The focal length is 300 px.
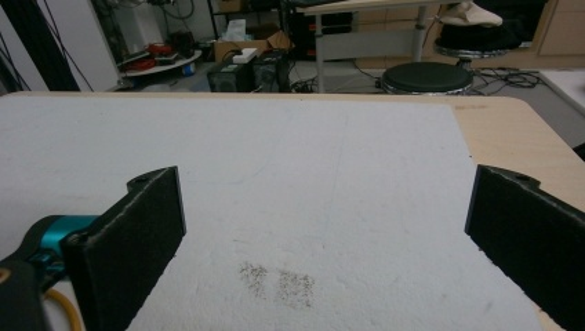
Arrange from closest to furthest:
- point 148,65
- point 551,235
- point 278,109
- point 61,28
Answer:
point 551,235 → point 278,109 → point 61,28 → point 148,65

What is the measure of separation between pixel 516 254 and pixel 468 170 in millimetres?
221

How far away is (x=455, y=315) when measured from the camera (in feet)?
0.543

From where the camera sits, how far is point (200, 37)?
3.312 m

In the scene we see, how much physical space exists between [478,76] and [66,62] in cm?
257.7

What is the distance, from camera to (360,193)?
25.8cm

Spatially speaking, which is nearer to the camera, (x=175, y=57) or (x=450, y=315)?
(x=450, y=315)

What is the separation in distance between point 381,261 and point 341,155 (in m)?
0.134

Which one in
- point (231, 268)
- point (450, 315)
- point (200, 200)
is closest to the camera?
point (450, 315)

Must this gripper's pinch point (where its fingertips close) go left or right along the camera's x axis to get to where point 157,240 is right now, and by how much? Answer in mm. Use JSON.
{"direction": "left", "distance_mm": 43}

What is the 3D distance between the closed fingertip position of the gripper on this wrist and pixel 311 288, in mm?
103

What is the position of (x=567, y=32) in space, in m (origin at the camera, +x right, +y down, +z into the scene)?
(1.965, -0.947, 2.136)

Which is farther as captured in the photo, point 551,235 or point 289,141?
point 289,141

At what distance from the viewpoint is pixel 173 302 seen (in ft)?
0.611

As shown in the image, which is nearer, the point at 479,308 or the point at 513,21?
the point at 479,308

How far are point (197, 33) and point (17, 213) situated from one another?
11.343 ft

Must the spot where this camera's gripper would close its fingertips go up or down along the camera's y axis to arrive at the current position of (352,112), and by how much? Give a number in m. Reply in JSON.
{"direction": "up", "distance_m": 0.074}

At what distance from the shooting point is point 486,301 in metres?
0.170

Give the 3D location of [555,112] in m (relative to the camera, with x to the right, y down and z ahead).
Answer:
(1.481, -0.295, 1.679)

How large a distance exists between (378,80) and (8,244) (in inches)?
95.36

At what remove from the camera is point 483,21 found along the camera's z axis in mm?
1306

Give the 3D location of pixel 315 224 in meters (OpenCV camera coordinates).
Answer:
(0.017, 0.046, 0.233)

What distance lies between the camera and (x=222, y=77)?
5.333 feet

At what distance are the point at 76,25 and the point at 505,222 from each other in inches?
111.93

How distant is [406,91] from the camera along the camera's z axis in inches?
42.18

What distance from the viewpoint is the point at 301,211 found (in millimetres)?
246

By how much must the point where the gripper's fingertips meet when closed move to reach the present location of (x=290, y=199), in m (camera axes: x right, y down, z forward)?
(-0.011, 0.023, 0.147)
